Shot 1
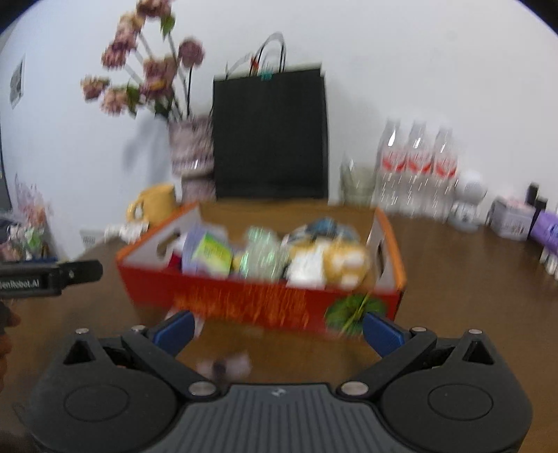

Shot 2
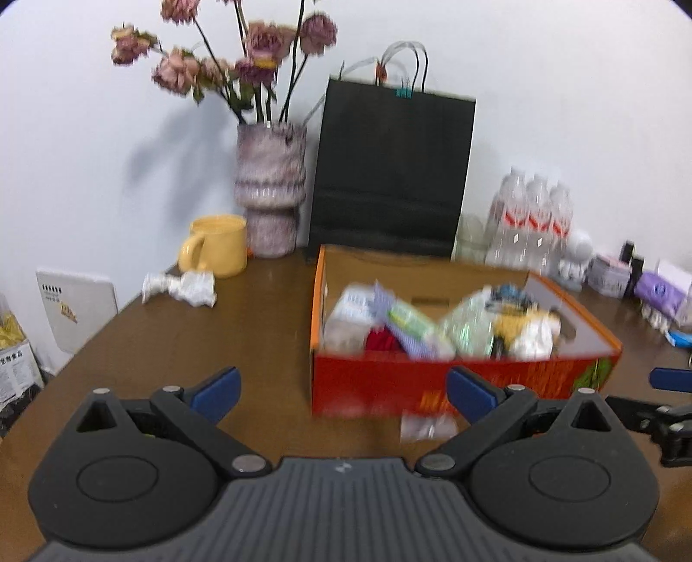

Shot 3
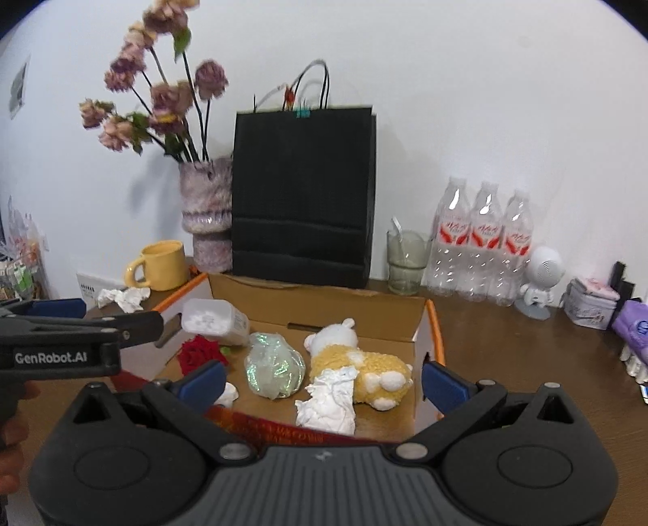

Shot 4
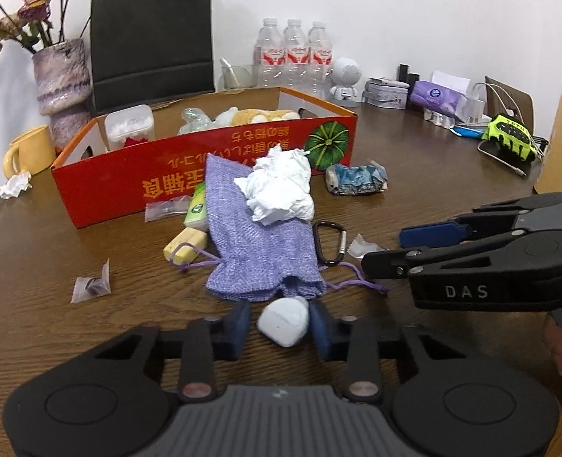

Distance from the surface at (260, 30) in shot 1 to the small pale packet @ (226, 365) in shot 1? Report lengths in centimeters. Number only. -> 71.9
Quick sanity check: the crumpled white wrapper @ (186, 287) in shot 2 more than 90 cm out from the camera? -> No
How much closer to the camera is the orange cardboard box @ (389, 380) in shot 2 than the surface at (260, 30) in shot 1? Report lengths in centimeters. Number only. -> 24.4
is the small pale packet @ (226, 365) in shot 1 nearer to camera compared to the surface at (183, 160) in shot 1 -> Yes
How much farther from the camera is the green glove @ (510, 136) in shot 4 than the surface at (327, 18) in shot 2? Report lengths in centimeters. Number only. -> 7.9
